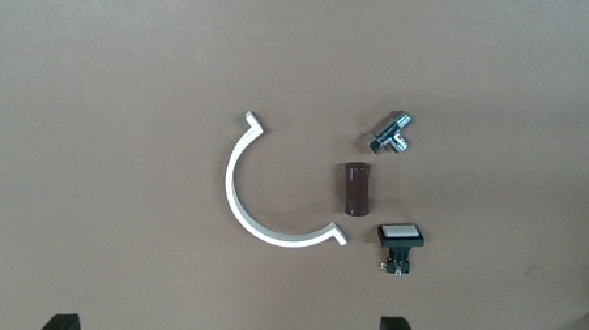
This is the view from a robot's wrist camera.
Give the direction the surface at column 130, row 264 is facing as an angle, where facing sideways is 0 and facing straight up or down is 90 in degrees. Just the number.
90

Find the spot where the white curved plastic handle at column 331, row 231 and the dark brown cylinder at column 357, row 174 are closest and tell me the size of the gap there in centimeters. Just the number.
2.0

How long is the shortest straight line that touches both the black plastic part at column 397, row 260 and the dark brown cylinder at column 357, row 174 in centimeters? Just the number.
3.1

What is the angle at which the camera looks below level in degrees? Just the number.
76

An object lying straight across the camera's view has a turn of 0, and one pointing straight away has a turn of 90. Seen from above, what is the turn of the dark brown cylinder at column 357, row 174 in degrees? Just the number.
89

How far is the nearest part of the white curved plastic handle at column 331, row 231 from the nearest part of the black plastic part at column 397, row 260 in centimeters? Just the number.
3.9

